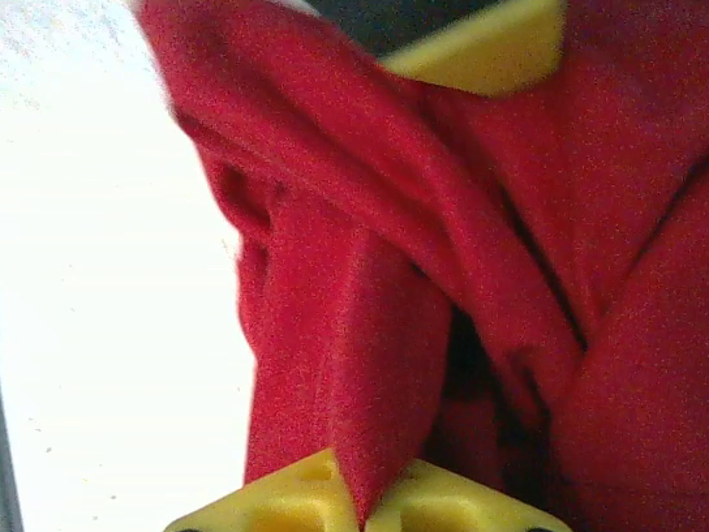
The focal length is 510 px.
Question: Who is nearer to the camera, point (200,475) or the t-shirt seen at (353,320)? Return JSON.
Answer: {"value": "t-shirt seen at (353,320)"}

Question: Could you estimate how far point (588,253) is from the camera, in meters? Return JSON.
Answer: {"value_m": 0.113}

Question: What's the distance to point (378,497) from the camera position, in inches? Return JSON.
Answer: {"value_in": 2.7}

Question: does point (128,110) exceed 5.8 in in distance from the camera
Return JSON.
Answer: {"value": true}

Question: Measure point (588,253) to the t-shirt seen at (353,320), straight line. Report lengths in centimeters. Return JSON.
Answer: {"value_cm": 5.6}

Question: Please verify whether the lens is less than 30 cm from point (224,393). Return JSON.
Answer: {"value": true}

